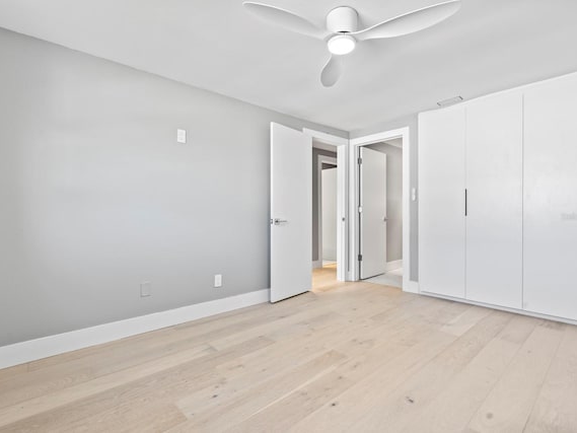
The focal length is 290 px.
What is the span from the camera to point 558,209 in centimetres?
283

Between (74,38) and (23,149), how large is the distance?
2.84 ft

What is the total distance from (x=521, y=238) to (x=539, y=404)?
1.88 metres

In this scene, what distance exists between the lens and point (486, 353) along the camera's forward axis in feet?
7.12

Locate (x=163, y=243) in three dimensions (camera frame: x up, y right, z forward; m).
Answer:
(-0.25, -1.14, 2.62)

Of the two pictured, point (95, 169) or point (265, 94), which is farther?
point (265, 94)

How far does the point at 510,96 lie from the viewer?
3.06m

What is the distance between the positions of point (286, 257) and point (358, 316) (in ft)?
3.45

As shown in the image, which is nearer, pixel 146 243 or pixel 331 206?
pixel 146 243

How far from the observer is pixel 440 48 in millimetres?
2258

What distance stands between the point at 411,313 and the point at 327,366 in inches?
57.3

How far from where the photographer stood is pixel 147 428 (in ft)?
4.39

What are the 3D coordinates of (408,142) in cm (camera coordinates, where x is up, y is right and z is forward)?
(94, 151, 384)

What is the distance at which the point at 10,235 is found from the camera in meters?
1.91

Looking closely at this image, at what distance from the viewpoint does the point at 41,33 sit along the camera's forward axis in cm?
196

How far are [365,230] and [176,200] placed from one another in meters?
2.97

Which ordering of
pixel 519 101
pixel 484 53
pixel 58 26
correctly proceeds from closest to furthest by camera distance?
pixel 58 26 < pixel 484 53 < pixel 519 101

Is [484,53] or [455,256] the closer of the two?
[484,53]

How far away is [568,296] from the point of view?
2771mm

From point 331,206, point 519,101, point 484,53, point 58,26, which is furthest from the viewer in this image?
point 331,206

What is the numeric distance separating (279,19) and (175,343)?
91.7 inches

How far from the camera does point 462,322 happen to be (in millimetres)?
2791

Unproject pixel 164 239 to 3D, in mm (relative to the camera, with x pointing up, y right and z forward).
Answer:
(-212, -1129, 2621)
